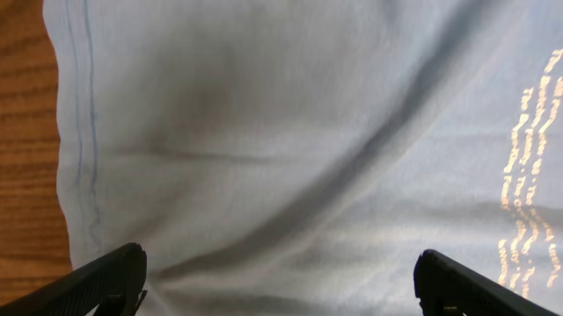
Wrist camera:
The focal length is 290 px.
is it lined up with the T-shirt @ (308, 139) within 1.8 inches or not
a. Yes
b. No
a
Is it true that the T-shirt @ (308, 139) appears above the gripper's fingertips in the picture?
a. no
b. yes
b
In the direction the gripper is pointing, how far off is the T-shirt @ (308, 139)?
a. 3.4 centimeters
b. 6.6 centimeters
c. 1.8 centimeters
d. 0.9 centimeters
b
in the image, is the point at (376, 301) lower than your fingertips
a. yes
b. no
a
